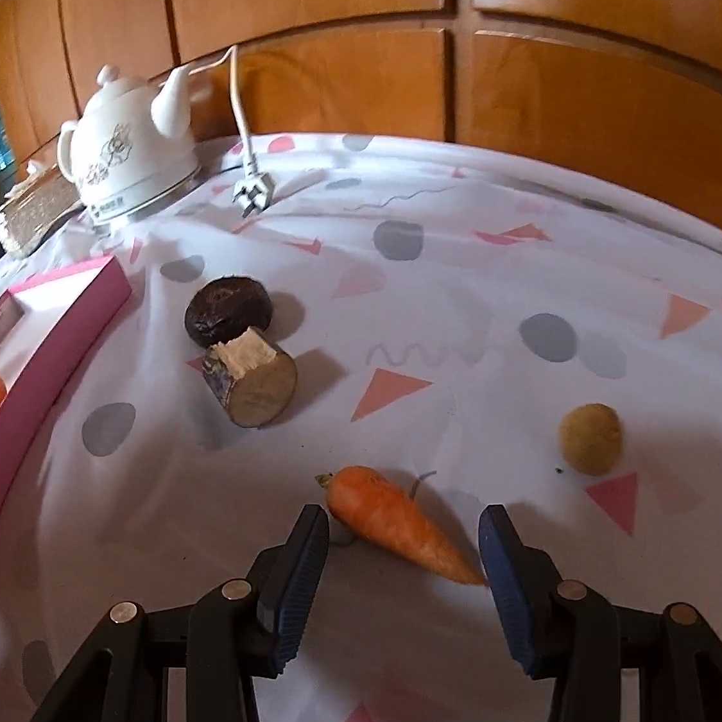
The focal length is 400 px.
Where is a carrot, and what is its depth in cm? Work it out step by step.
Position in the image: (363, 500)
Opposite edges: (386, 549), (417, 507)
Size in the image = √((417 - 386)² + (549 - 507)²) = 52 px
Physical size ≈ 1.6 cm
Depth = focal length · physical size / size in the image = 400 · 1.6 / 52 = 12.3 cm
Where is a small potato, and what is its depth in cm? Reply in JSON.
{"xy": [591, 430], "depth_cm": 12.9}
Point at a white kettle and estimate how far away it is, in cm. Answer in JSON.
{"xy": [128, 149], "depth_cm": 25.7}
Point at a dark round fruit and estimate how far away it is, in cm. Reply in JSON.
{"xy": [227, 306], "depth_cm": 16.5}
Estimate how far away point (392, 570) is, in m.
0.119
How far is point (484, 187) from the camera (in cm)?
27.6
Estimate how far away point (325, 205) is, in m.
0.272
